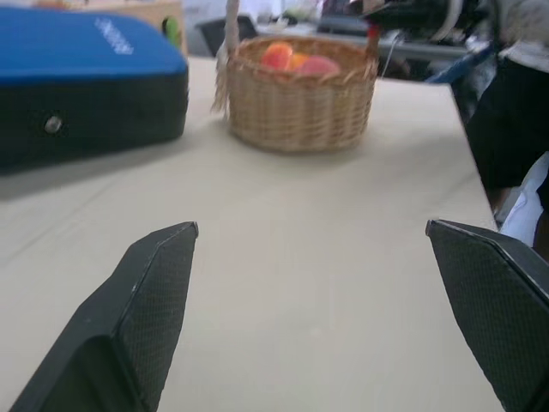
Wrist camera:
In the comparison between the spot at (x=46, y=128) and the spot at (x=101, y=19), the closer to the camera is the spot at (x=46, y=128).
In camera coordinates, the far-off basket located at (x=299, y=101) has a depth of 377 millimetres.
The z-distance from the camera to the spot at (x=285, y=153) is 416 millimetres.
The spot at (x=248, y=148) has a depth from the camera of 423 millimetres.
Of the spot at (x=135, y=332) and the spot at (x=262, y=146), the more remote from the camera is the spot at (x=262, y=146).
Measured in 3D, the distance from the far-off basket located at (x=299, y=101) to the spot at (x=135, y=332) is 350 millimetres.
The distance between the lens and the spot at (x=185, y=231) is 91 millimetres.
